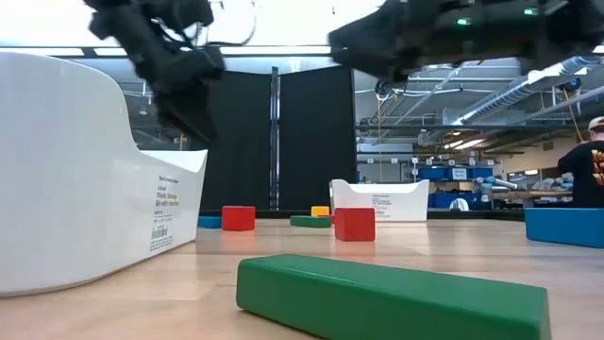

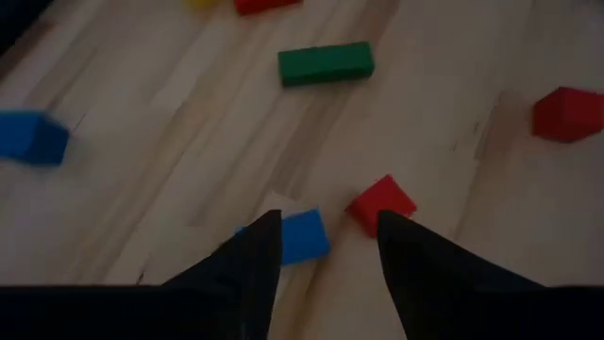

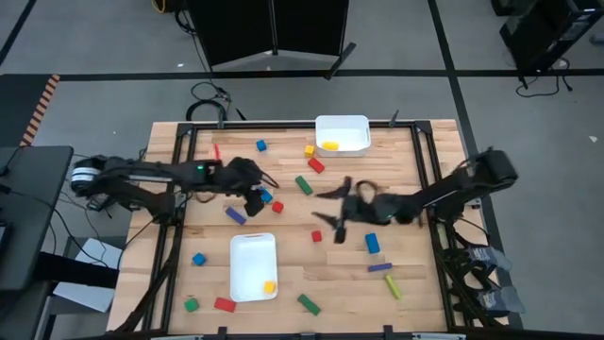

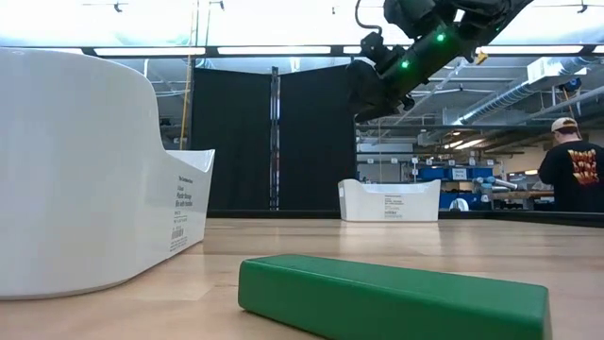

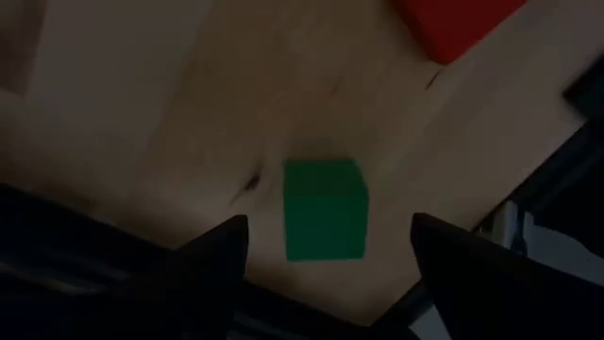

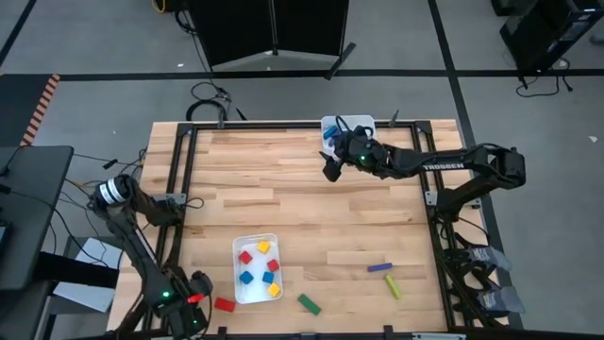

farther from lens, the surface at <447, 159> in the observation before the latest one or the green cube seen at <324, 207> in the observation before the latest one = surface at <447, 159> in the observation before the latest one
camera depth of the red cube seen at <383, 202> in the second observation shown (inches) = 7.7
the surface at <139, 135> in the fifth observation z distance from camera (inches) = 4.8
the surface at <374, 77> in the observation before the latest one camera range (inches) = 4.5
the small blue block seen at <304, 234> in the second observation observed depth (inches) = 8.0
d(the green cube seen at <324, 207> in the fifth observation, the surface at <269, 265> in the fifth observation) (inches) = 2.7
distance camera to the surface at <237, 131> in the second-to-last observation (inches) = 4.8
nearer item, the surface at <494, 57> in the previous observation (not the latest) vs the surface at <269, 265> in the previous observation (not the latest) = surface at <494, 57> in the previous observation (not the latest)
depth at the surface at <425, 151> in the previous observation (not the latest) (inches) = 5.1
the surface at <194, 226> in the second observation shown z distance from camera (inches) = 8.5
